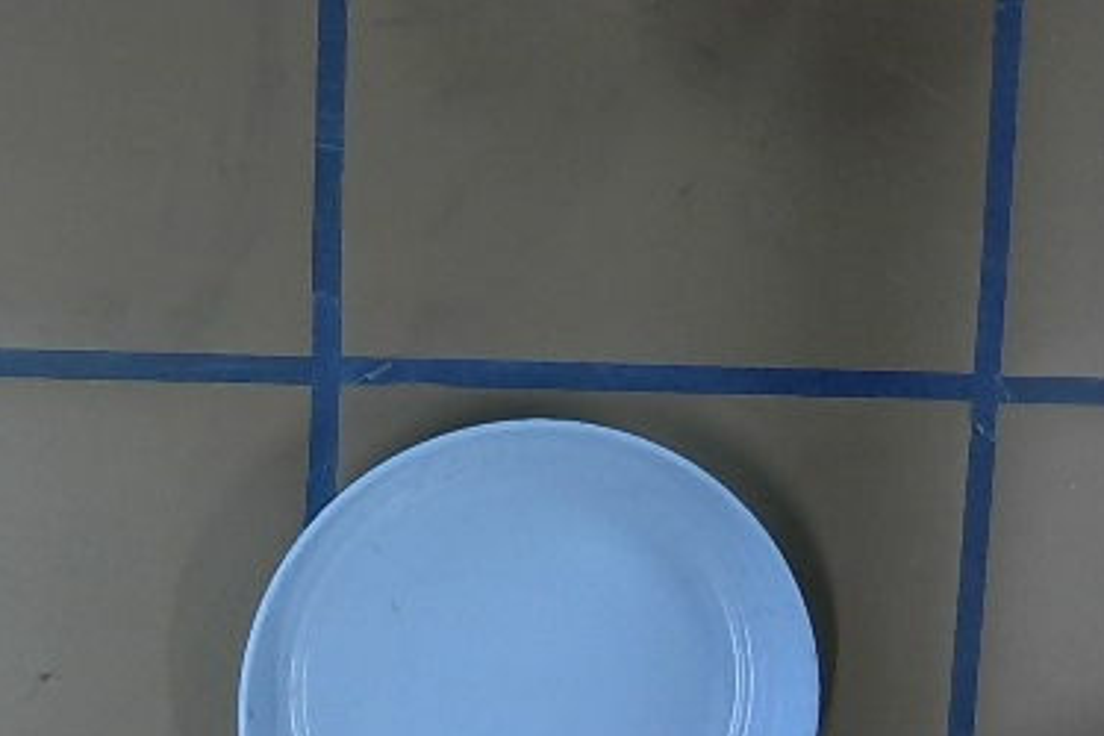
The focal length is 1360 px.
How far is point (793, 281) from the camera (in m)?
0.490
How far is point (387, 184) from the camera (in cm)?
47.6
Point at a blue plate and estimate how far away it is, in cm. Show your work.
Location: (531, 663)
Edge pixels: (242, 705), (816, 705)
Span in the image = 816 − 242 = 574 px
Actual span ≈ 20.2 cm
Distance = focal length × actual span ÷ span in the image = 1360 × 20.2 ÷ 574 = 47.9 cm
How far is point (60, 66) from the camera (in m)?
0.464
